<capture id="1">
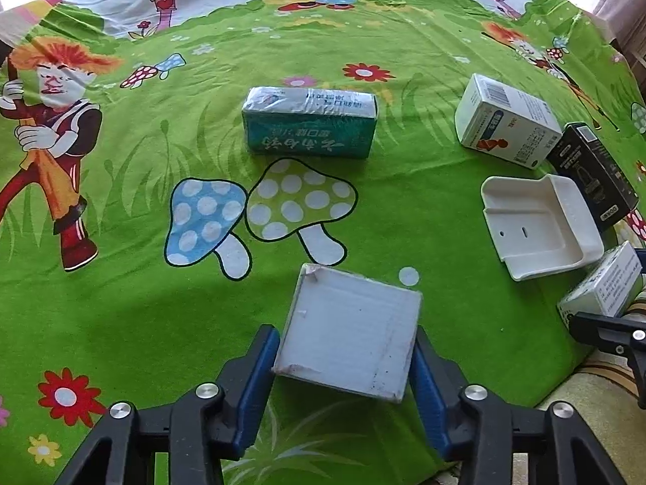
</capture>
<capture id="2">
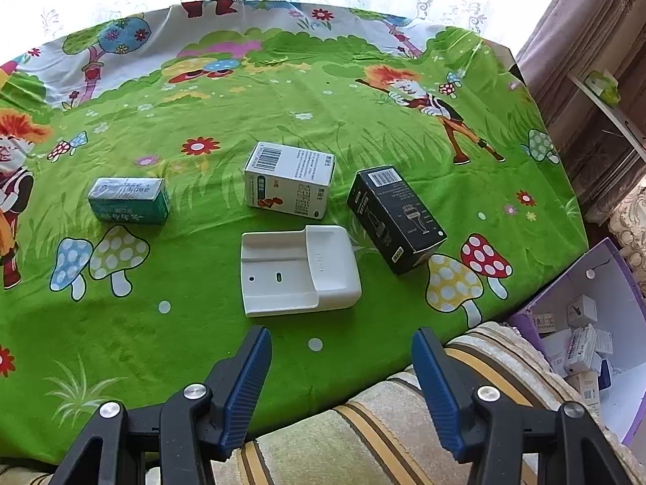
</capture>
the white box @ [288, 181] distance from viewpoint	22.7 centimeters
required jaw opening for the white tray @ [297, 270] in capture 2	8.5 centimeters
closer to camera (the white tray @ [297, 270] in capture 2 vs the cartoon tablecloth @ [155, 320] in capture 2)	the cartoon tablecloth
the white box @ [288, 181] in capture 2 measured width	6.6 centimeters
